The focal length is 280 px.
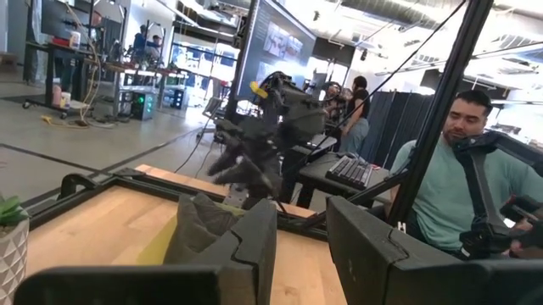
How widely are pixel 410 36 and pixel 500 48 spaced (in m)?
1.40

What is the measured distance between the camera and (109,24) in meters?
4.30

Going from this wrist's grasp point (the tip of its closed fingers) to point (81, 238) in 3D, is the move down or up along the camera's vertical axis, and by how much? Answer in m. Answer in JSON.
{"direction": "down", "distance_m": 0.130}

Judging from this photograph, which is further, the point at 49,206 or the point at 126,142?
the point at 126,142

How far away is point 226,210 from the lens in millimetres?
608

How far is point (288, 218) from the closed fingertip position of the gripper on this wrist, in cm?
65.3

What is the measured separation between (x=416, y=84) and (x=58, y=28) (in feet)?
18.52

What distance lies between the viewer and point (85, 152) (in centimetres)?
296.9

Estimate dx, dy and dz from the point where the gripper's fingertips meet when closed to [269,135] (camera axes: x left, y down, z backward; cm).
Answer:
(1.8, -5.5, -37.8)

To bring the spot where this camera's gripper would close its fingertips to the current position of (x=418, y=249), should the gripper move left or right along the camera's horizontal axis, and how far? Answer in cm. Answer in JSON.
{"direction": "right", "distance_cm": 2.3}

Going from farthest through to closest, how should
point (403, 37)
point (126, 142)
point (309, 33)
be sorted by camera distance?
point (403, 37)
point (126, 142)
point (309, 33)

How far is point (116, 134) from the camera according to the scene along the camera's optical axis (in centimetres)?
382.5

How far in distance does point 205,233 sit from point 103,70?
4.71 metres

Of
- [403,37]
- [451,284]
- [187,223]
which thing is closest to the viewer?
[451,284]

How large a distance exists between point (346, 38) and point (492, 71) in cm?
256.3

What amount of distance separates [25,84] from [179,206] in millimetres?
5772

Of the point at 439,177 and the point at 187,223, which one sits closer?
the point at 187,223

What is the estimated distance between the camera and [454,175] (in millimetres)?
1221

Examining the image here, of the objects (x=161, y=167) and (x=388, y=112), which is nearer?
(x=161, y=167)

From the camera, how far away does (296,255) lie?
2.029ft

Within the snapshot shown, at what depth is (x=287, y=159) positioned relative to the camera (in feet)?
3.41

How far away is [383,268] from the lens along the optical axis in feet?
0.20

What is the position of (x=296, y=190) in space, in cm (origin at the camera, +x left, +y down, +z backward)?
(-9.3, 14.3, -112.8)

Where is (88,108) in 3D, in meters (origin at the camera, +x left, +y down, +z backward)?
(2.762, -0.707, -4.064)

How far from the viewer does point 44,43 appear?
145.57 inches

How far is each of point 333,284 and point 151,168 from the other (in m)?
0.62

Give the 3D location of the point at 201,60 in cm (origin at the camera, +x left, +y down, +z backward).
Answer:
(138.7, -182.3, -526.5)
